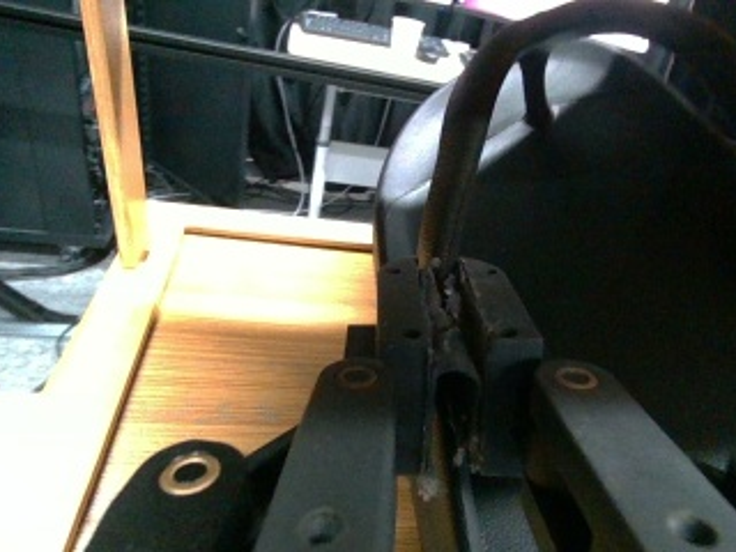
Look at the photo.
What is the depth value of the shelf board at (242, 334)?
Close to 17.5 cm.
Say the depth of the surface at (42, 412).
Roughly 13.3 cm from the viewpoint.
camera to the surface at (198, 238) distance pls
About 22.0 cm from the camera.
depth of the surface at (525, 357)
7.5 cm or so.
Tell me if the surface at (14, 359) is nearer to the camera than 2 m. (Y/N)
Y.
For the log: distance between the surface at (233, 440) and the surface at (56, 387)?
I'd say 5.0 cm.
